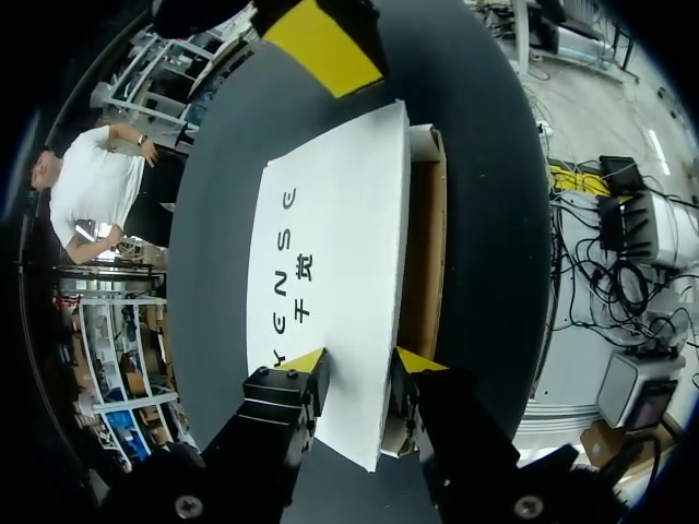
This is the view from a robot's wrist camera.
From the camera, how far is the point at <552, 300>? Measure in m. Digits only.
0.610
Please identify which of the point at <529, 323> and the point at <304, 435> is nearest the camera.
point at <304, 435>
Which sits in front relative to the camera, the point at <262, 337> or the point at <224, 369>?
point at <262, 337>
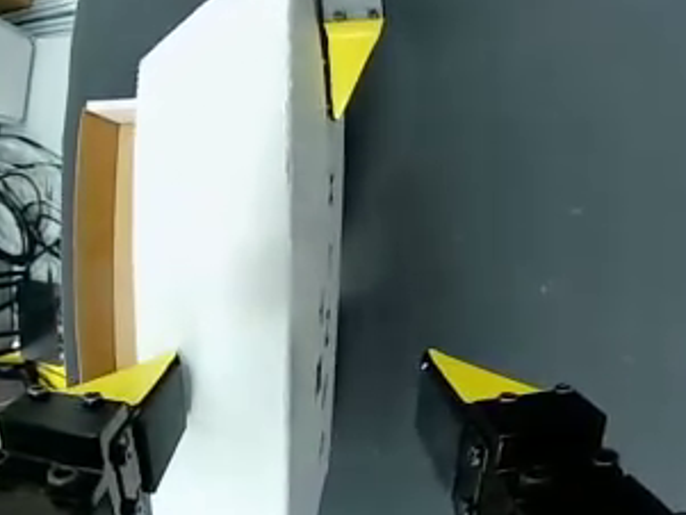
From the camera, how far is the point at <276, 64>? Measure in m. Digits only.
0.107
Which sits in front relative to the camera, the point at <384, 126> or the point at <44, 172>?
point at <384, 126>
